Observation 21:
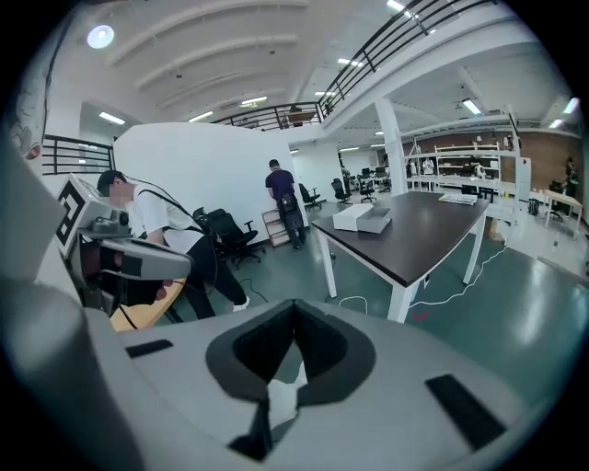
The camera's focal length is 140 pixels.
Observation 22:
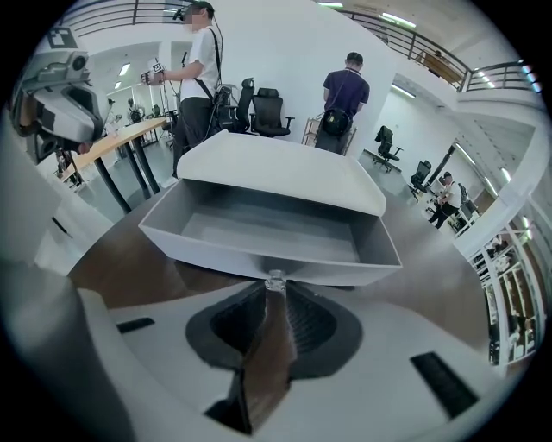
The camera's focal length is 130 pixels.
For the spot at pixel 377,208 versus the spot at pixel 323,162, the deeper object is the spot at pixel 323,162.
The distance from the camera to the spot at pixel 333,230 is 17 centimeters.
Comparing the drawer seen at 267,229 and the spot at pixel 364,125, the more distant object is the spot at pixel 364,125.
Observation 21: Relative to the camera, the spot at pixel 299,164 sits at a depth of 524 centimeters.
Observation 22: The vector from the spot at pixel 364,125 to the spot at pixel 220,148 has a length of 223 centimeters.
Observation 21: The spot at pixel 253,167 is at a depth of 251 centimeters.
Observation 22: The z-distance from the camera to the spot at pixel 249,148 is 16 centimeters.
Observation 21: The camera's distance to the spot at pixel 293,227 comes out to 217 centimeters.
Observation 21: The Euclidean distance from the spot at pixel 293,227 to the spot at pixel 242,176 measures 145 centimeters.
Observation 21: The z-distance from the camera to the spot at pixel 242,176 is 249 centimeters.
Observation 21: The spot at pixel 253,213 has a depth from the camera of 275 centimeters.
